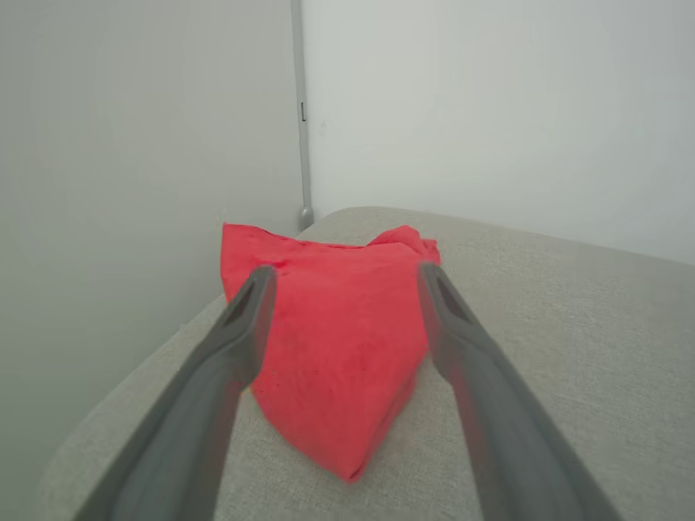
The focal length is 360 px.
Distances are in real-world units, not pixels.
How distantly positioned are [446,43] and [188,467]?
2.178 ft

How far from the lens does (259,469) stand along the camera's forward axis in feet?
0.700

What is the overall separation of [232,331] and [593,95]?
2.103ft

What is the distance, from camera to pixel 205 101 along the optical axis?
0.520 meters

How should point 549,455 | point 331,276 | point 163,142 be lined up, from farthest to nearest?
point 163,142 → point 331,276 → point 549,455

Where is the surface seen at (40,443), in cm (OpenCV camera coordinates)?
(-35.6, 21.2, 41.2)

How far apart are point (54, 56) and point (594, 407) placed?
1.831 ft

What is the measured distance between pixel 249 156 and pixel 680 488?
25.74 inches

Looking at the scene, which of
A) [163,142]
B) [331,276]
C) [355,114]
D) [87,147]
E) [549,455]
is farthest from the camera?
[355,114]

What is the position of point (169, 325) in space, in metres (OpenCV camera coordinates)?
(-0.272, 0.100, 0.553)

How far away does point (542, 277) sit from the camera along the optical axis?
14.08 inches

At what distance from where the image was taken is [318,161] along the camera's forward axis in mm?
771

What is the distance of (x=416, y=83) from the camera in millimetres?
610

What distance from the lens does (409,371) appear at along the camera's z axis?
217mm

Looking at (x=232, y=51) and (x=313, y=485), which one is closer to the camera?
(x=313, y=485)

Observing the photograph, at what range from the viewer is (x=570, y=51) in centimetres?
49.4

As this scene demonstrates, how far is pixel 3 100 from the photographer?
314 millimetres

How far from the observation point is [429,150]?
0.654 meters

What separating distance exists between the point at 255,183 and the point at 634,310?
0.587 meters

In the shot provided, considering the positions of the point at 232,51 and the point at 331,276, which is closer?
the point at 331,276

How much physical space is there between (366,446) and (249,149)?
0.560 meters

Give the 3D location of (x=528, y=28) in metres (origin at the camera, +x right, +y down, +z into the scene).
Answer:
(0.273, -0.351, 0.504)

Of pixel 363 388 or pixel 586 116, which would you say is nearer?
pixel 363 388
